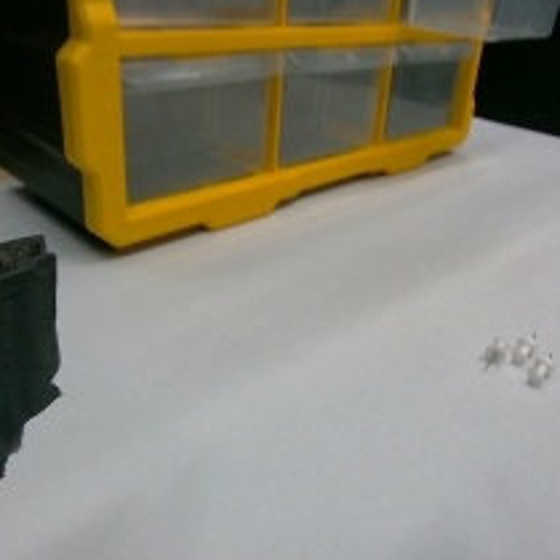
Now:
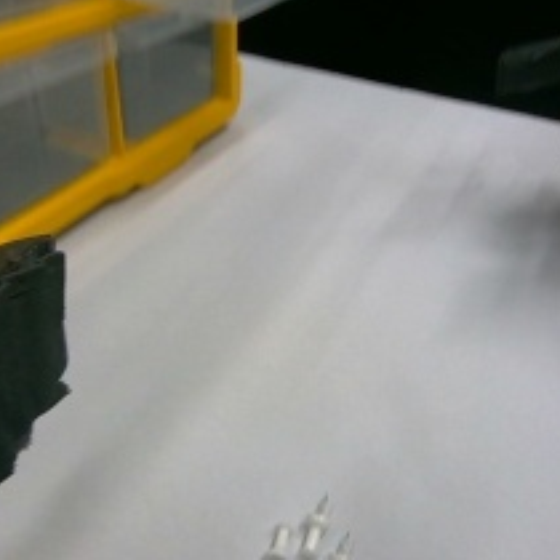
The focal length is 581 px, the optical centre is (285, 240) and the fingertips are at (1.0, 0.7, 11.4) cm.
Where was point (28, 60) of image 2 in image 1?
[345, 51]
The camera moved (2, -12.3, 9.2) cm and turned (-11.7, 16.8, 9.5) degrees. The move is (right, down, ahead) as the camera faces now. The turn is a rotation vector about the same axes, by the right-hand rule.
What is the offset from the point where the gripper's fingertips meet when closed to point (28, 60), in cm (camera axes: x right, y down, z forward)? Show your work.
Same point in image 1: (345, 51)
Lens distortion: small
Corrected for the turn = (345, 51) rotated by (11.7, -16.8, -9.5) degrees = (124, -91)
Disparity in y = -91 - 60 = -151 px
Pixels from centre = -91 - 240 = -331 px
Depth = (focal length · move down - pixels from centre · move ahead) / disparity = (581 · (-12.3) - (-331) · 9.2) / (-151) = (-7146.3 - (-3045.2)) / (-151) = -4101.1 / (-151) = 27.2 cm
Right of the camera ≈ -12.2 cm
Down from the camera ≈ -8.5 cm
From the fingertips = (right, down, depth) - fingertips = (-12.2, -8.5, 27.2) - (1.0, 0.7, 11.4) = (-13.2, -9.2, 15.8) cm
Between the fingers? no
